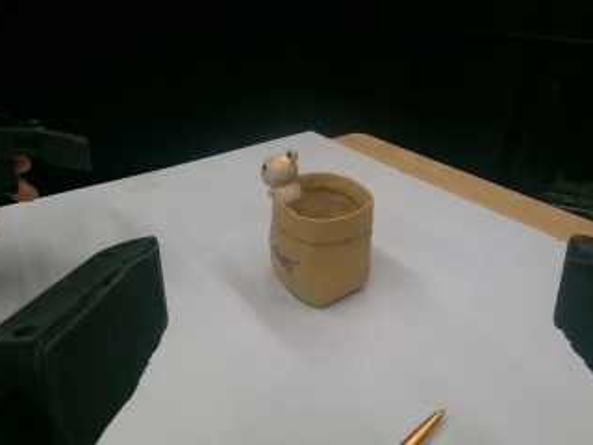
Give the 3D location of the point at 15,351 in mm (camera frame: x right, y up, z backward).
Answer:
(-37, -17, -55)

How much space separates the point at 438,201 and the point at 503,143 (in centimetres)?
120.1

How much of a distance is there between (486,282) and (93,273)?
12.29 inches

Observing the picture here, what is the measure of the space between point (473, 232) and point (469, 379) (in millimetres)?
176

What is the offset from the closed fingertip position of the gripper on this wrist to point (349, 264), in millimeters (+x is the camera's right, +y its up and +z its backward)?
(22, -23, -176)

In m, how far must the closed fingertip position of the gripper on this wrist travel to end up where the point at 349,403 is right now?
0.158

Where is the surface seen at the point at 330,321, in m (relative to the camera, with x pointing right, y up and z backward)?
(0.025, -0.071, -0.290)

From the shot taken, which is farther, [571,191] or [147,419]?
[571,191]

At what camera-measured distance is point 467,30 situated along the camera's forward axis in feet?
3.795

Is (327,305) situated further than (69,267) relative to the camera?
No

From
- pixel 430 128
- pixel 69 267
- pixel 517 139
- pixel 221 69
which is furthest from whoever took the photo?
pixel 430 128

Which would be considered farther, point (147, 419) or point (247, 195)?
point (247, 195)

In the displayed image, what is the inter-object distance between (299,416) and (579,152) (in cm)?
208.0

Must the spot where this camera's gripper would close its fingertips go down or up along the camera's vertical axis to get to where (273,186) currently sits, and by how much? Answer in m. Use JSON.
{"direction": "up", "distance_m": 0.032}

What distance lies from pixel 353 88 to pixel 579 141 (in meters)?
1.249

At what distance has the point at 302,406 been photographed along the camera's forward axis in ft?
0.763

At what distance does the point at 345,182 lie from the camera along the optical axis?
12.51 inches

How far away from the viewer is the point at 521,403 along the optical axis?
8.88 inches

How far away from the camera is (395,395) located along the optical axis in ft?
0.773

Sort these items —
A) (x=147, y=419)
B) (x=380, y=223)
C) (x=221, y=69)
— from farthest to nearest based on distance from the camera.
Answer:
(x=221, y=69) → (x=380, y=223) → (x=147, y=419)

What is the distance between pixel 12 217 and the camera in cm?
43.4

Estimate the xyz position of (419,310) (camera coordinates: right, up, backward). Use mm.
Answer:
(92, -66, -295)

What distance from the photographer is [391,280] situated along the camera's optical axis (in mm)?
326

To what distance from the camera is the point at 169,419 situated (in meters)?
0.230

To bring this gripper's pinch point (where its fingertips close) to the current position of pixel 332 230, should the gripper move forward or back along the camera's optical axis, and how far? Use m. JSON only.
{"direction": "forward", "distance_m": 0.156}

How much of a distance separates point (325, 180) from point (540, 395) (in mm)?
206

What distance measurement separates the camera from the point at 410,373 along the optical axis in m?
0.248
